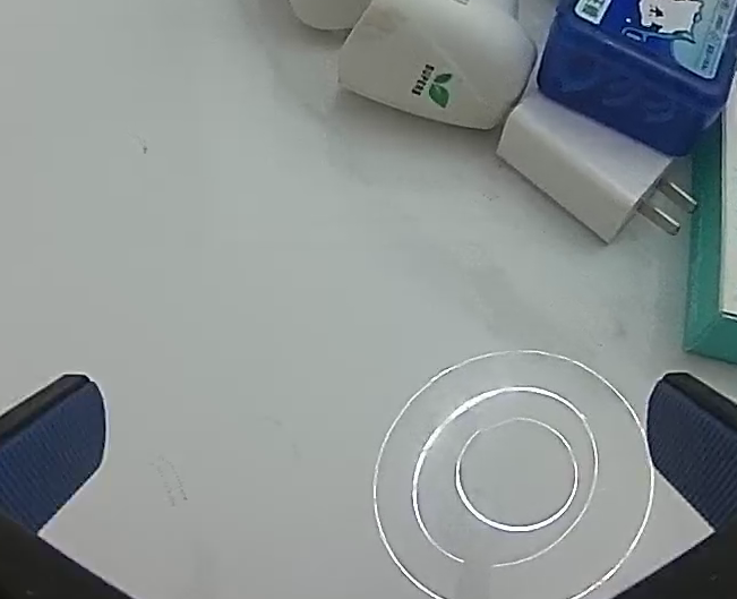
Q: Looking at this photo, what's the depth of the blue tin at (650,26)?
A: 24 cm
Q: How long would a straight line from the white charger at (593,173) to the blue tin at (650,26) be?
A: 5 cm
Q: What's the camera's distance to the white charger at (593,173)?
A: 26 cm
Q: So how far away from us is pixel (388,323) in this picture?
A: 26 cm
Q: Work out how far pixel (633,74) is from the camera's viewpoint.
A: 24 cm
Q: what depth is pixel (6,447) at
A: 11 cm
Q: How much distance separates the camera from pixel (537,206)?
A: 28 cm
